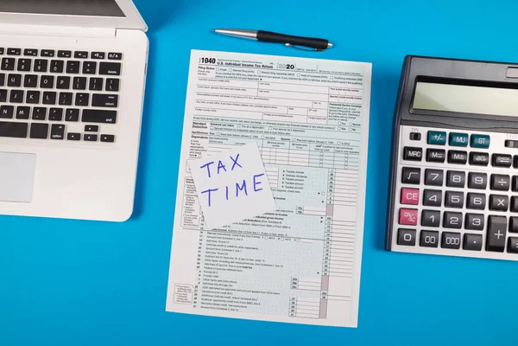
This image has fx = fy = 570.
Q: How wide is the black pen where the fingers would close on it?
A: roughly 1.0 centimeters
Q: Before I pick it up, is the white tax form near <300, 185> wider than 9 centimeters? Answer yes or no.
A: yes
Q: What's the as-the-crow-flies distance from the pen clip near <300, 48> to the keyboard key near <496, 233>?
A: roughly 29.6 centimeters
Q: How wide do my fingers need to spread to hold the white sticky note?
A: roughly 7.9 centimeters
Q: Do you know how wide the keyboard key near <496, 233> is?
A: roughly 1.9 centimeters
